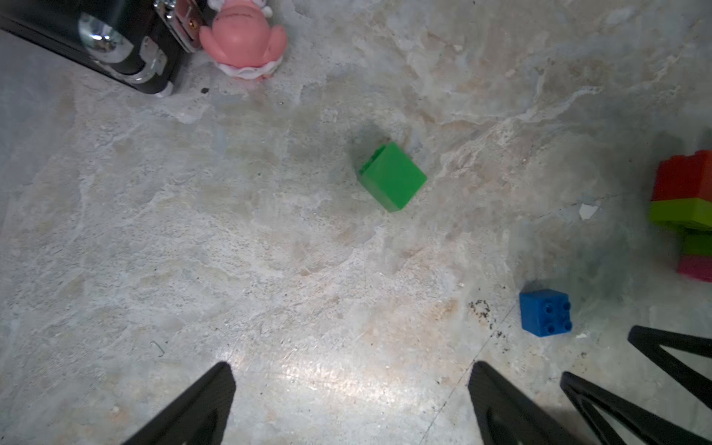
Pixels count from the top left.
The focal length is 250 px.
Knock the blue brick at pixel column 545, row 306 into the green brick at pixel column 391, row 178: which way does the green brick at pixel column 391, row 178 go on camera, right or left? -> Left
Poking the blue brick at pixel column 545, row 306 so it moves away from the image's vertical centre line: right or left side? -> Left
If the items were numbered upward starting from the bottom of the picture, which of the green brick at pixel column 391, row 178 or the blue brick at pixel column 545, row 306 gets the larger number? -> The green brick
